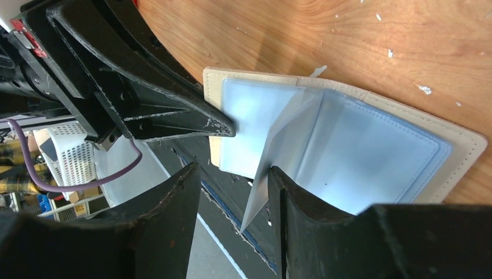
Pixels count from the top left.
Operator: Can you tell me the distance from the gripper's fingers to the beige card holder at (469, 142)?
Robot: I estimate 120 mm.
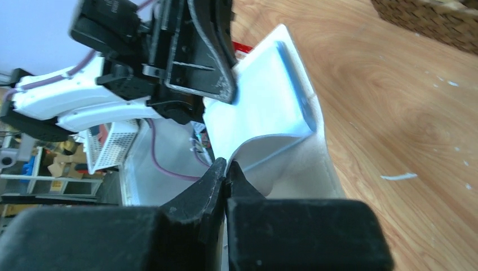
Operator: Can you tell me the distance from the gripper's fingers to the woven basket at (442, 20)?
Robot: I estimate 226 mm.
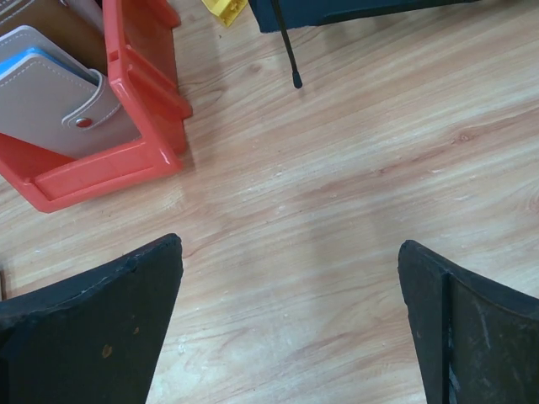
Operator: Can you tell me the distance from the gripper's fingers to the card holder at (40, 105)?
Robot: I estimate 182 mm.
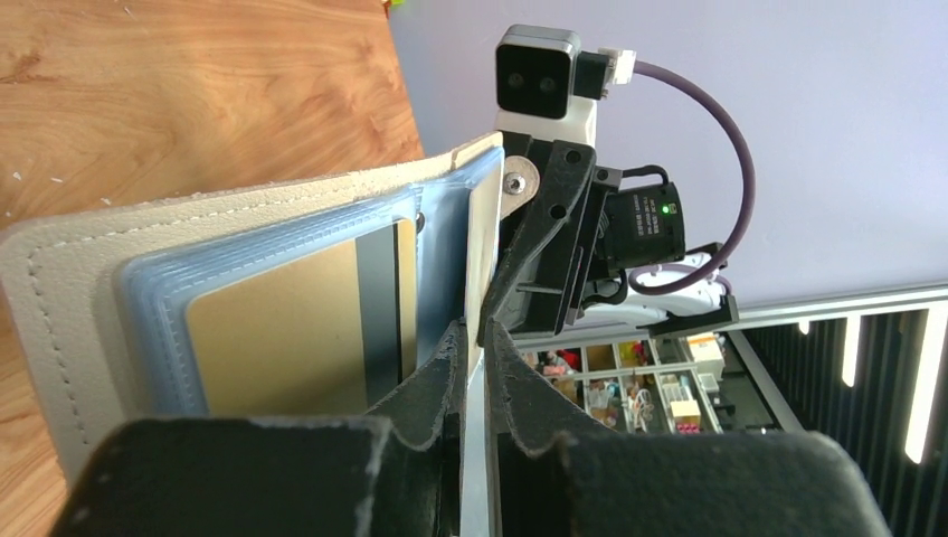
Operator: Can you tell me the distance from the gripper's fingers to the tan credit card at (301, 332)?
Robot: I estimate 61 mm.
